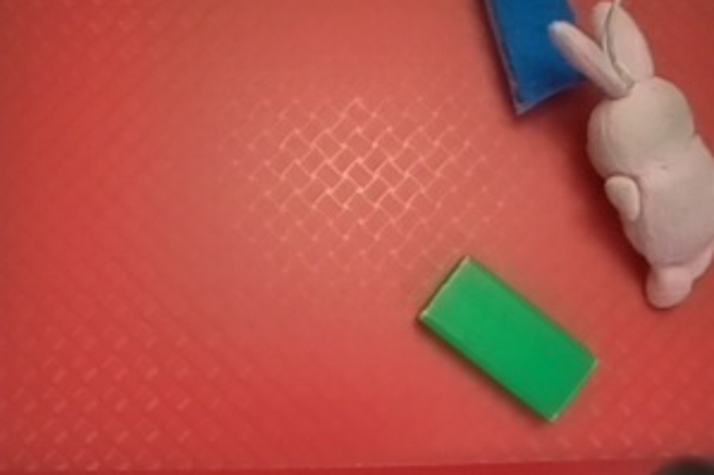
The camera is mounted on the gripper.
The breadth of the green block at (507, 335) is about 3 centimeters.
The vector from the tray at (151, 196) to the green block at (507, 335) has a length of 14 centimeters.
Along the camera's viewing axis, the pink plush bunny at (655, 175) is 27 centimeters out.
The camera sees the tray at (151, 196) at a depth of 30 centimeters.
